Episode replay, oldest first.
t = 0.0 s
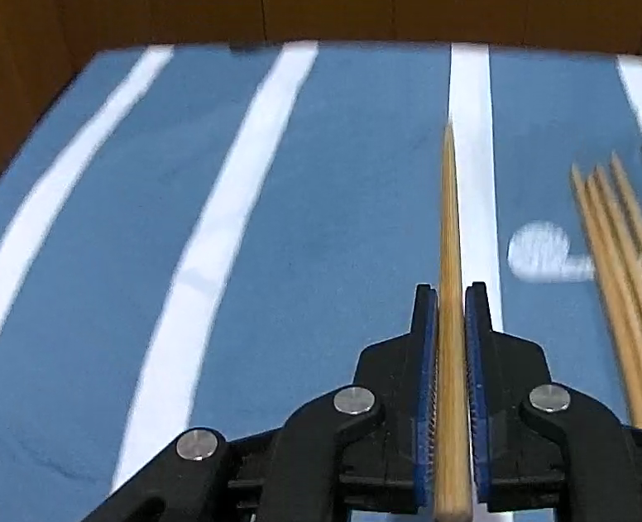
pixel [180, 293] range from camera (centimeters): 25.1
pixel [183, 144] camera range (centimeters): 32.1
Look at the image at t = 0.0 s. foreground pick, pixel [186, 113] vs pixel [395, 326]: pixel [395, 326]
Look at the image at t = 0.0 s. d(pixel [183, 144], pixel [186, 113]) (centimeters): 3.5
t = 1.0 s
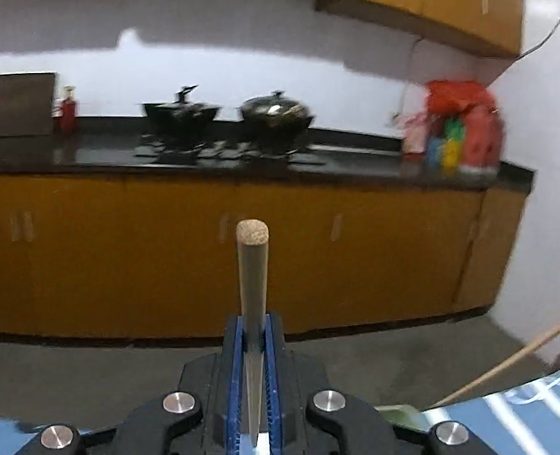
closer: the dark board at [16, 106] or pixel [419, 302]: dark board at [16, 106]
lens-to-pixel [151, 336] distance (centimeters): 148.4
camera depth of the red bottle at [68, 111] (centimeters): 153.6
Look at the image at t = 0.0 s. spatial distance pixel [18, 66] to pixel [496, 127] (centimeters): 153.0
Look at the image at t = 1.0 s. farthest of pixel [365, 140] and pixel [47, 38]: pixel [365, 140]
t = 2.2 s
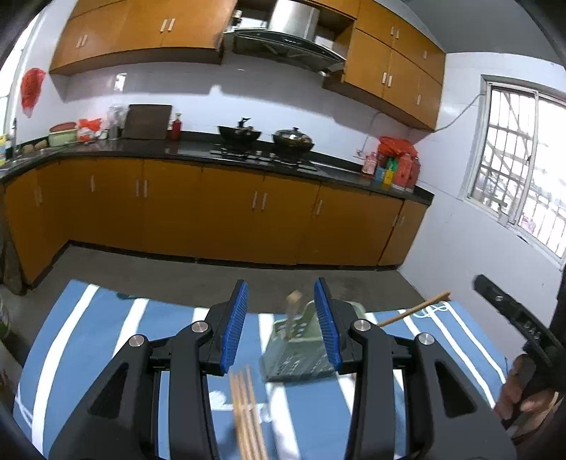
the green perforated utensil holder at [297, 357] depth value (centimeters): 26.0
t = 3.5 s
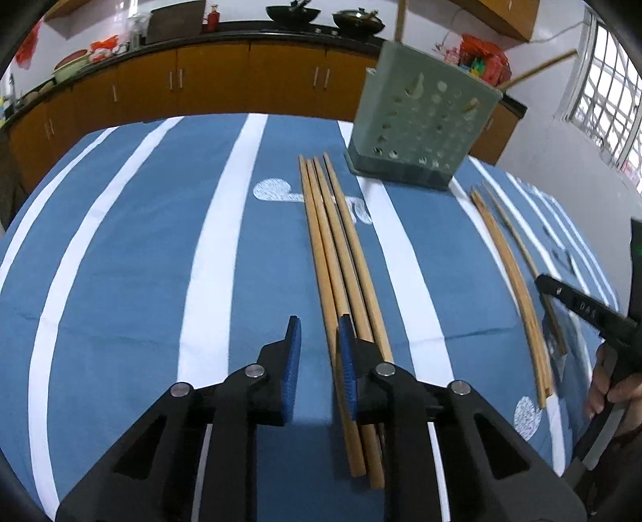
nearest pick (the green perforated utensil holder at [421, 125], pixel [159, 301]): pixel [159, 301]
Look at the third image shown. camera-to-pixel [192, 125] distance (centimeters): 152.2
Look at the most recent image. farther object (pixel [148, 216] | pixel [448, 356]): pixel [148, 216]
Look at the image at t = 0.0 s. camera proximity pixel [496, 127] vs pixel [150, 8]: pixel [496, 127]
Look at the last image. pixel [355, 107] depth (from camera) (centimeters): 118.4
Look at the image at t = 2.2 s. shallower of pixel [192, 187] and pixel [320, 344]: pixel [320, 344]
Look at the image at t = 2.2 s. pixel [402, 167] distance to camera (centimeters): 172.9
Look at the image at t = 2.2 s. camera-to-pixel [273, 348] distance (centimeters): 27.4
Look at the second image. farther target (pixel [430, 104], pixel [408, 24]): pixel [430, 104]
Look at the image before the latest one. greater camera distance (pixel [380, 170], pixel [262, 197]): pixel [380, 170]
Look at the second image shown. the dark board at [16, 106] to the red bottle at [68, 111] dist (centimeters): 26.7
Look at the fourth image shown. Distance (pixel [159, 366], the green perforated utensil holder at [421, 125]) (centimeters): 27.7
